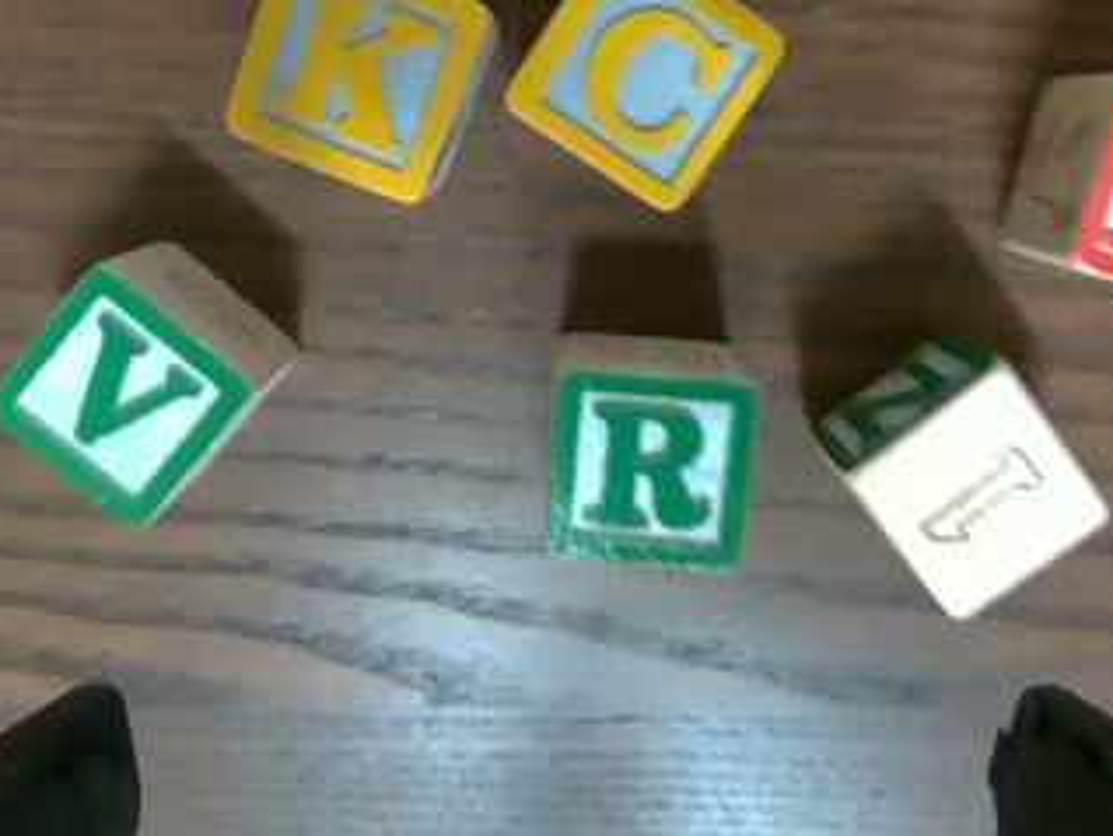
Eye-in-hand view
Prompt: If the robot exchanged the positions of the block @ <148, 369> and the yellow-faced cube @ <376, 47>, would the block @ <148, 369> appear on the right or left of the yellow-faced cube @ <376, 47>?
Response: Right.

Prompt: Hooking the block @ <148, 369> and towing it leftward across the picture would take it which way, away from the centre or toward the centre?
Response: Away from the centre.

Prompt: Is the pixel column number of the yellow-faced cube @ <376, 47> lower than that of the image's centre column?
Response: Yes.

